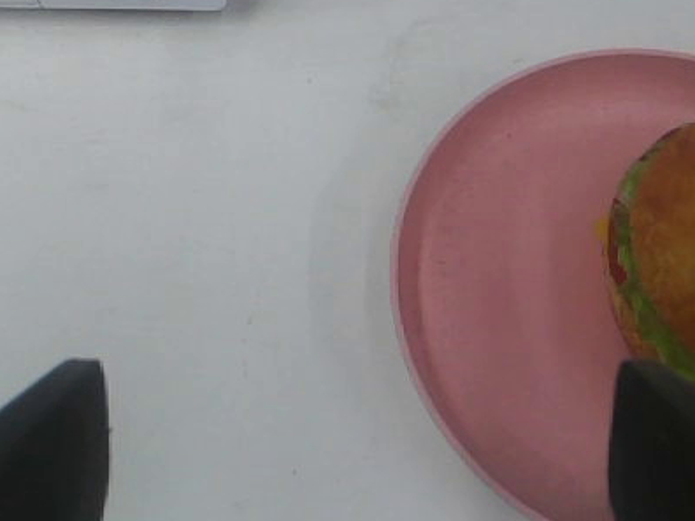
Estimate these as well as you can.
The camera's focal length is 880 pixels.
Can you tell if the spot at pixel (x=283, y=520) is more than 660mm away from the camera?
no
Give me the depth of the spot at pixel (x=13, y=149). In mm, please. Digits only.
417
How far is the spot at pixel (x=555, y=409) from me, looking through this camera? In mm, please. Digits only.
347
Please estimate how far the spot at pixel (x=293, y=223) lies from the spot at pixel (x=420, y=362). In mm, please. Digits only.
89
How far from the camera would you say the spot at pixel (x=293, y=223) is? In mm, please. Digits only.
392
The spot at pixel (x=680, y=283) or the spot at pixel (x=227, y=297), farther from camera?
spot at pixel (x=227, y=297)
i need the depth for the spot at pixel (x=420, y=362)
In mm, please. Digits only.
347
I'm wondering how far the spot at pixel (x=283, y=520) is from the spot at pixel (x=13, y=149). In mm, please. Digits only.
215
